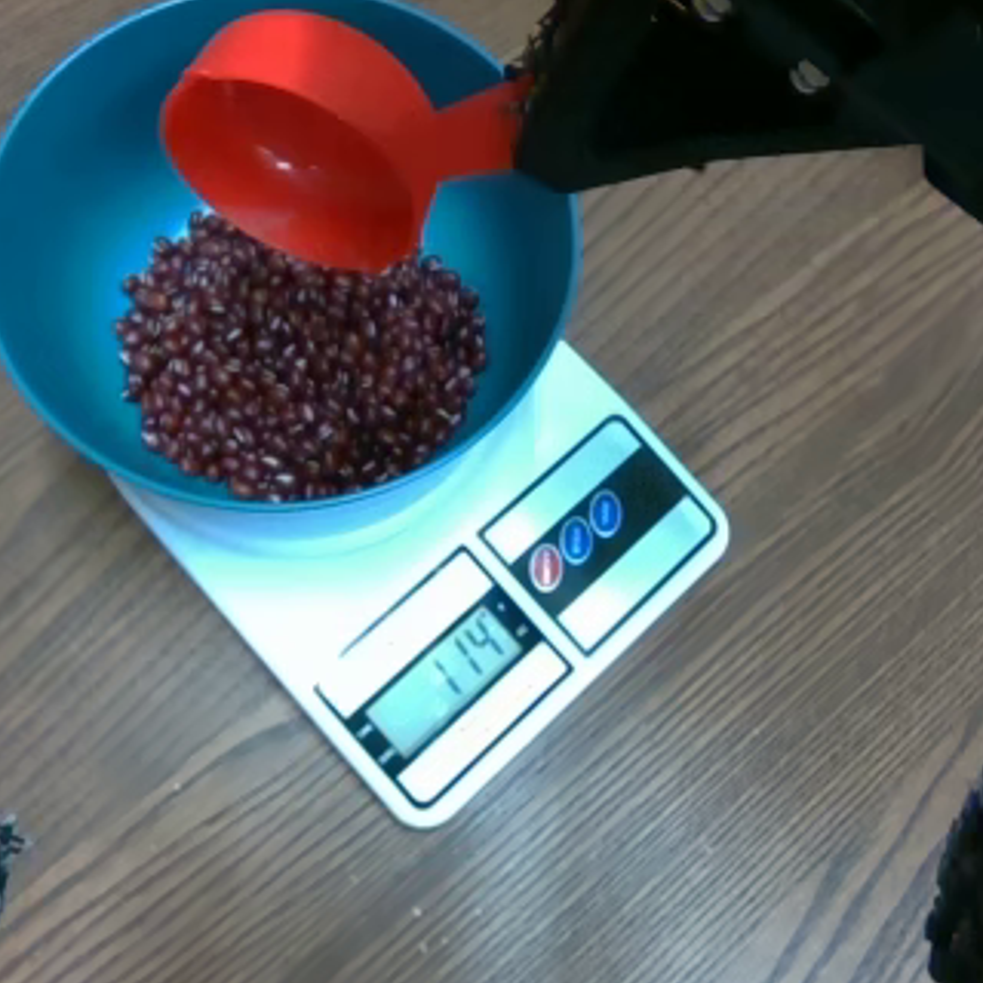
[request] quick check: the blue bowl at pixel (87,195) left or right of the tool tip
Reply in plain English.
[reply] The answer is left.
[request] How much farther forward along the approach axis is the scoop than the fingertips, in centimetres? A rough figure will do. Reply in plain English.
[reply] Something like 17 cm.
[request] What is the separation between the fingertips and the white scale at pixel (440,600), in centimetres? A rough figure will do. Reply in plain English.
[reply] roughly 24 cm
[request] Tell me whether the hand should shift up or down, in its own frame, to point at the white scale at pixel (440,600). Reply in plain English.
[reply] It's down in the gripper's frame.
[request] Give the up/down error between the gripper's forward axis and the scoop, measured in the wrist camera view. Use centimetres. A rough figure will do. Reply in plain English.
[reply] That's 4 cm up, gripper frame.
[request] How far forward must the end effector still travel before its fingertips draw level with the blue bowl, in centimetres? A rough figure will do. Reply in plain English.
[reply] Roughly 25 cm ahead of the tips.
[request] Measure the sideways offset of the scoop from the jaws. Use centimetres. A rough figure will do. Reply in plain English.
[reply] I'd say 4 cm to the left.
